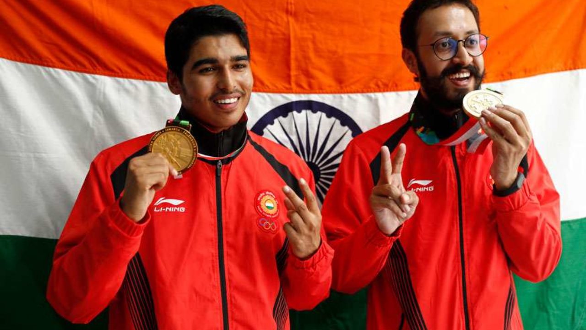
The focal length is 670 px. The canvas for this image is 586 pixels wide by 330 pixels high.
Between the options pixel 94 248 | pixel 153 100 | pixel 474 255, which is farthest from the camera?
pixel 153 100

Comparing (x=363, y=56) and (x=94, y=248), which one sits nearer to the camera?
(x=94, y=248)

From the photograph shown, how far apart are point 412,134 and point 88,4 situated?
150cm

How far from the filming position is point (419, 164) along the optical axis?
258cm

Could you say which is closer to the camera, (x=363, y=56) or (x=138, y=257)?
(x=138, y=257)

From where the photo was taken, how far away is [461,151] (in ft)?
8.32

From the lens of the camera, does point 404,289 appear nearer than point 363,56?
Yes

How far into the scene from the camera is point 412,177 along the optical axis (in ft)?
8.41

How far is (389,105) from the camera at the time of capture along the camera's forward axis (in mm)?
3266

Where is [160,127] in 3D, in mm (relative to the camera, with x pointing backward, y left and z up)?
(-3062, 608, 173)

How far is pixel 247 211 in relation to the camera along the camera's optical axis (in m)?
2.30

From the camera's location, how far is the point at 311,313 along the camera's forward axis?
122 inches

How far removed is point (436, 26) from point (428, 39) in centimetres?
6

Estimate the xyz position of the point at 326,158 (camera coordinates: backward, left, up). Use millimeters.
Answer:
(-3184, -158, 29)

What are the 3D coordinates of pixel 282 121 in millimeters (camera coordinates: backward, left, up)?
(-3176, 49, 206)

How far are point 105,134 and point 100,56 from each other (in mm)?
346

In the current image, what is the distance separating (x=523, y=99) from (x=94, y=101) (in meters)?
2.04

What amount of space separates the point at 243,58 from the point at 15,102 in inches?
43.7

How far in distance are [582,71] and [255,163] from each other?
1.85 meters

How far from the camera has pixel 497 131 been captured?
2305 millimetres

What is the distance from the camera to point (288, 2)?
313cm

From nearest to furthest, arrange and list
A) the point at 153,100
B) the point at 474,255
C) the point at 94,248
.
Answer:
the point at 94,248 < the point at 474,255 < the point at 153,100

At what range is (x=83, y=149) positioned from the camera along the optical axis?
9.66ft
